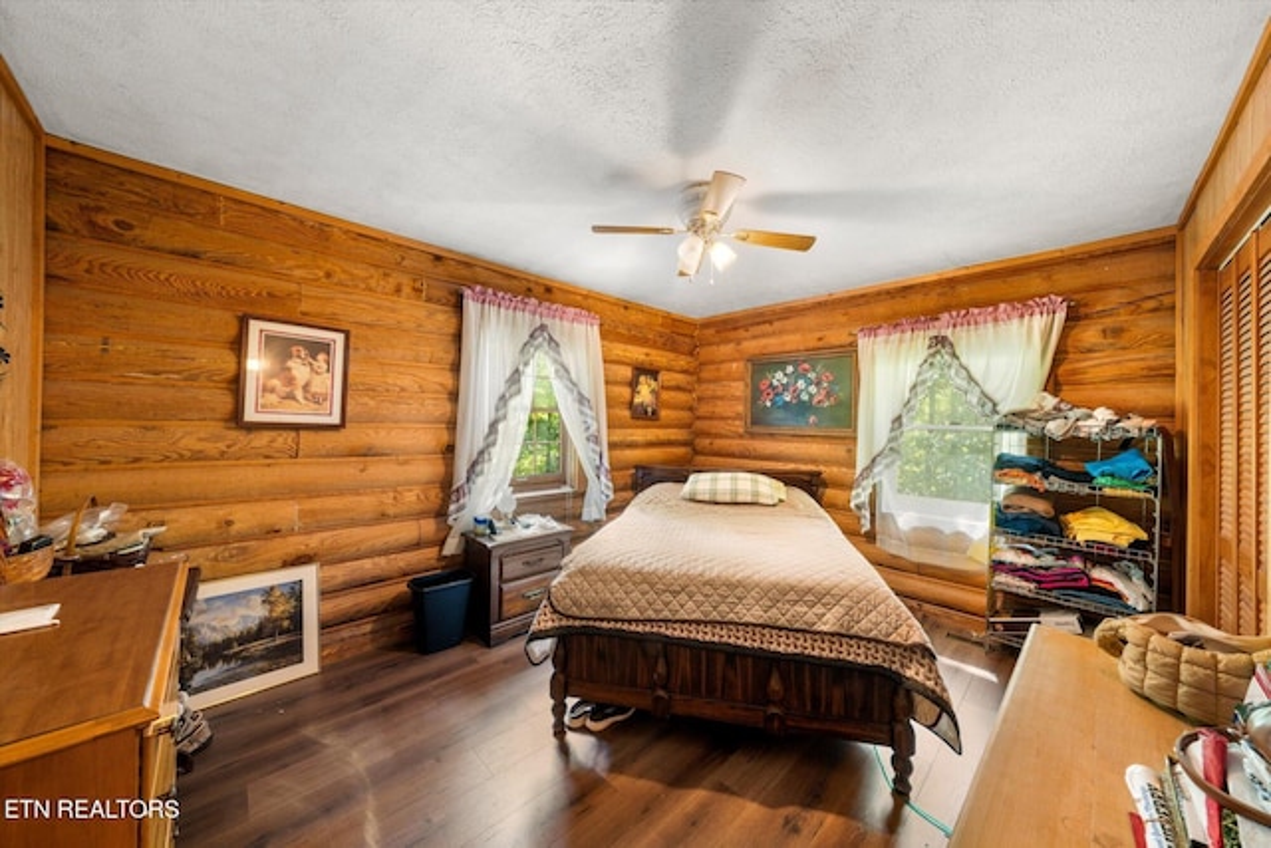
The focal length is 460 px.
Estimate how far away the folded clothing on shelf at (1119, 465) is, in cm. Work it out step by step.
Edge pixels: (1084, 468), (1154, 468)
Real size ≈ 37.0 cm
Size in pixels = 1154 − 1084 = 70 px
Distance = focal length × real size ÷ size in pixels = 460 × 37.0 ÷ 70 = 243.1 cm
